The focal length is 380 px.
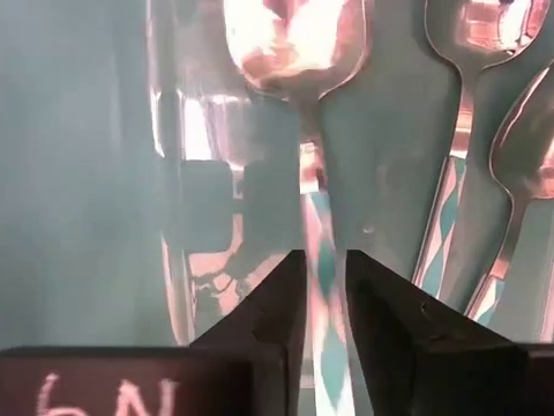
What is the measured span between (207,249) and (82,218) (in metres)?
0.045

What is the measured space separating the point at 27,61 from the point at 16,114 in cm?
1.8

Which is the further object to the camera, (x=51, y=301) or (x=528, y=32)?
(x=51, y=301)

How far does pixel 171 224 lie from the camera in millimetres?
137

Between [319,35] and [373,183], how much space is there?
0.052 metres

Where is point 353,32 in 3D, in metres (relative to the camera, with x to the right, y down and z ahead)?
(0.023, -0.053, 0.111)

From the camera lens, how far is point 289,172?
0.131 metres

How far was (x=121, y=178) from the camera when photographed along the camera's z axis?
0.432 ft

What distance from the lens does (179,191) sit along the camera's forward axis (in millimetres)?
134

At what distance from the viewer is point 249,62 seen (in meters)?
0.115

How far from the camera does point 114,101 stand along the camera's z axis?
0.127 meters

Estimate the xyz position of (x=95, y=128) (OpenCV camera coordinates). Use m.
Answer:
(-0.061, -0.027, 0.129)

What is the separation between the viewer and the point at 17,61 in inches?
5.04

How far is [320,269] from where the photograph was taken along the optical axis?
0.130m

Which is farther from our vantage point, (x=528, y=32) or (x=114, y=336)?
(x=114, y=336)

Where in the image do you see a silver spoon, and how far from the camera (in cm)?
(299, 46), 11.3 cm

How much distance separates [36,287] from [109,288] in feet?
0.088
